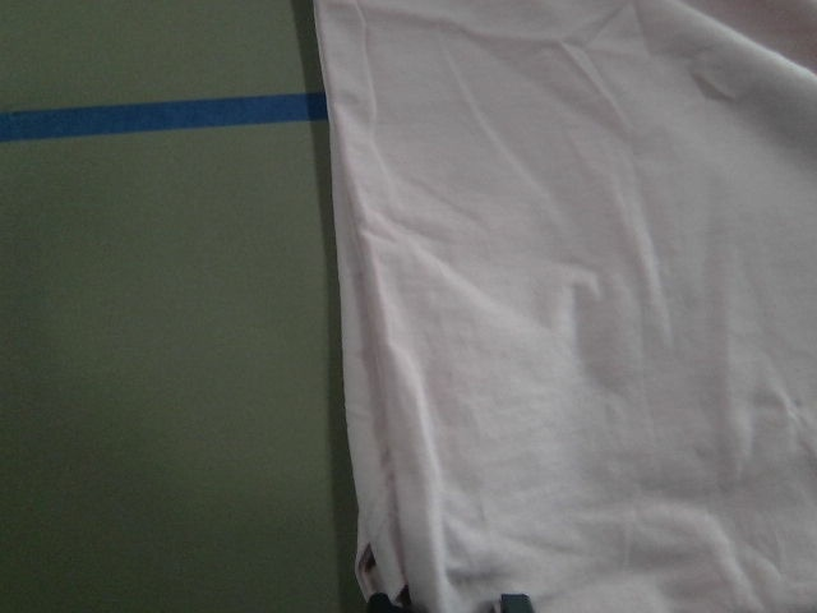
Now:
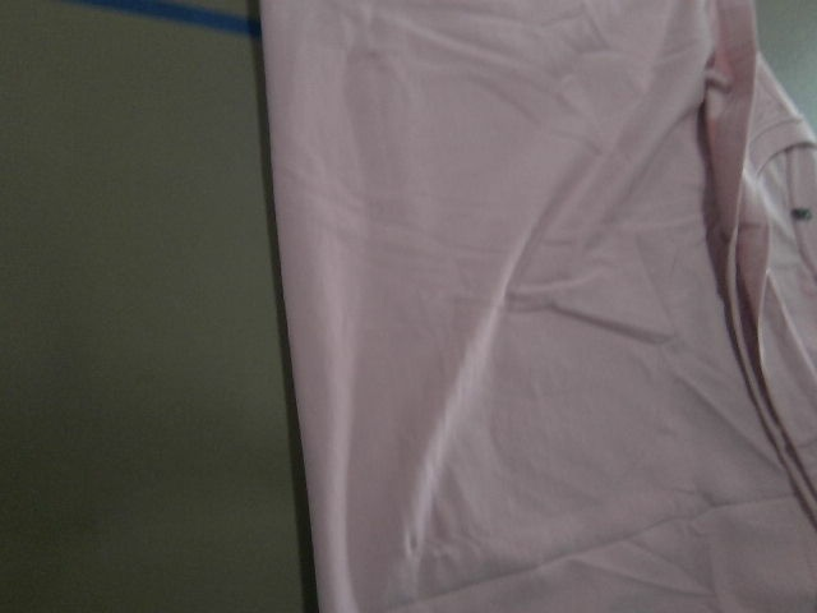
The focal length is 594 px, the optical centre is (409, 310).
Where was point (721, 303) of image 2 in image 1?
out of view
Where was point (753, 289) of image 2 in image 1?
out of view
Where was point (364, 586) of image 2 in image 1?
out of view
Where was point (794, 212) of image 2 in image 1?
out of view
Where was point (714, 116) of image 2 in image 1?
out of view
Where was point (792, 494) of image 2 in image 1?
out of view
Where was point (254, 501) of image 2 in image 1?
out of view
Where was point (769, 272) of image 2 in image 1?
out of view
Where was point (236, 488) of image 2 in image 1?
out of view
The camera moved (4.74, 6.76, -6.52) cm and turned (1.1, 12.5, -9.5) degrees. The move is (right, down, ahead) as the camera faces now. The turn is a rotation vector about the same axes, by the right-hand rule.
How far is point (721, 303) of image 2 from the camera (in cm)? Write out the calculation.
In image 1: out of view, so can't triangulate
Depth by eye ≈ 33.2 cm
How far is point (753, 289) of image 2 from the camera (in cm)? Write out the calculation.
In image 1: out of view, so can't triangulate
Depth by eye ≈ 34.4 cm
